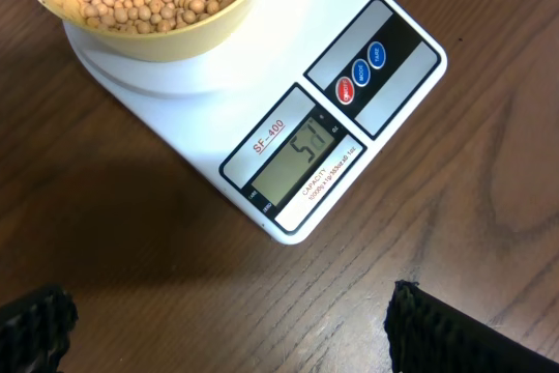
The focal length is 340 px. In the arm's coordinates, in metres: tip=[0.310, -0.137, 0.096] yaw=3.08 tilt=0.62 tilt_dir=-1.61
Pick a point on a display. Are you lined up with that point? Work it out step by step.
Display: pixel (305, 146)
Where the gripper would land if it went straight down: (234, 274)
Offset right in the picture ≈ 0.040 m
Offset up in the picture ≈ 0.071 m
Picture right, in the arm's axes = (cos(yaw), sin(yaw)) = (cos(3.08), sin(3.08)) = (-0.998, 0.062)
Picture up, in the arm's axes = (-sin(yaw), cos(yaw)) = (-0.062, -0.998)
Move = offset right × picture right + offset up × picture up = 0.040 × (-0.998, 0.062) + 0.071 × (-0.062, -0.998) = (-0.044, -0.068) m
New position = tip + move = (0.310, -0.137) + (-0.044, -0.068) = (0.266, -0.205) m
Distance to move = √((-0.044)² + (-0.068)²) = 0.081 m
Lined up (within 0.02 m)? 0.081 ≥ 0.02, so no
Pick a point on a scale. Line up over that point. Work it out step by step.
Scale: pixel (280, 109)
Where the gripper would land if it went straight down: (234, 274)
Offset right in the picture ≈ 0.024 m
Offset up in the picture ≈ 0.092 m
Picture right, in the arm's axes = (cos(yaw), sin(yaw)) = (cos(3.08), sin(3.08)) = (-0.998, 0.062)
Picture up, in the arm's axes = (-sin(yaw), cos(yaw)) = (-0.062, -0.998)
Move = offset right × picture right + offset up × picture up = 0.024 × (-0.998, 0.062) + 0.092 × (-0.062, -0.998) = (-0.030, -0.090) m
New position = tip + move = (0.310, -0.137) + (-0.030, -0.090) = (0.280, -0.227) m
Distance to move = √((-0.030)² + (-0.090)²) = 0.095 m
Lined up to begin with (within 0.02 m)? 0.095 ≥ 0.02, so no
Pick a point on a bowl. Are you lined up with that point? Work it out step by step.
Bowl: pixel (176, 45)
Where the gripper would land if it went straight down: (234, 274)
Offset right in the picture ≈ -0.025 m
Offset up in the picture ≈ 0.105 m
Picture right, in the arm's axes = (cos(yaw), sin(yaw)) = (cos(3.08), sin(3.08)) = (-0.998, 0.062)
Picture up, in the arm's axes = (-sin(yaw), cos(yaw)) = (-0.062, -0.998)
Move = offset right × picture right + offset up × picture up = -0.025 × (-0.998, 0.062) + 0.105 × (-0.062, -0.998) = (0.018, -0.106) m
New position = tip + move = (0.310, -0.137) + (0.018, -0.106) = (0.328, -0.243) m
Distance to move = √(0.018² + (-0.106)²) = 0.108 m
Lined up (within 0.02 m)? 0.108 ≥ 0.02, so no
